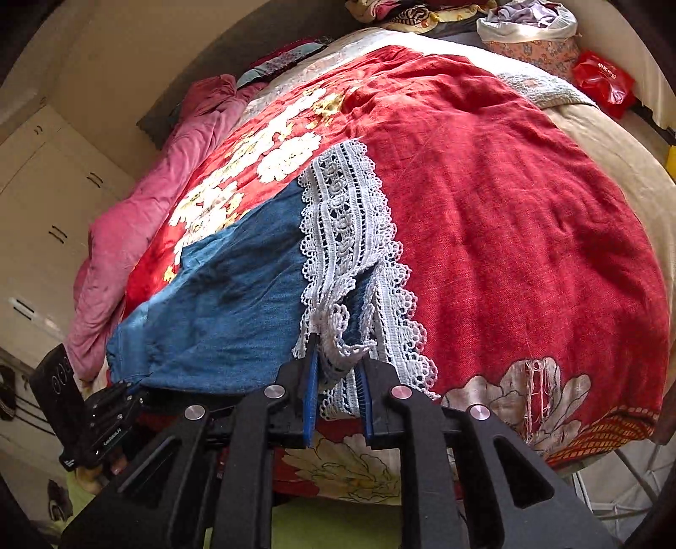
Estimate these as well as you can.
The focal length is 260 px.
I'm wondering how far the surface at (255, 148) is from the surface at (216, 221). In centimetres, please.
The distance is about 17.8 cm.
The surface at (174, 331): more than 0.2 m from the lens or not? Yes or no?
yes
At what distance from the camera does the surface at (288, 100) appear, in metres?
Somewhere near 0.559 m.
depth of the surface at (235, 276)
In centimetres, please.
Close to 22.8 cm.
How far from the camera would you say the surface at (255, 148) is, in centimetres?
Close to 43.1 cm.
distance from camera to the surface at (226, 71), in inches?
Approximately 54.9 in.
